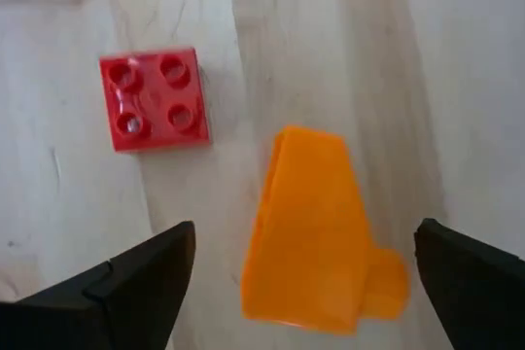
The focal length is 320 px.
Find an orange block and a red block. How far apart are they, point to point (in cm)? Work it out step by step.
Orange block: pixel (315, 233), depth: about 9.8 cm
Red block: pixel (155, 100), depth: about 10.4 cm
Offset in the image plane: about 6.8 cm
Depth offset = 10.4 - 9.8 = 0.6 cm
Straight-line distance = sqrt(offset in the image plane^2 + depth offset^2) = sqrt(6.8^2 + 0.6^2) = 6.8 cm
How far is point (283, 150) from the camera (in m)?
0.10
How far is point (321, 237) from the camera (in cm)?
9.8
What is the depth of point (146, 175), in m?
0.12
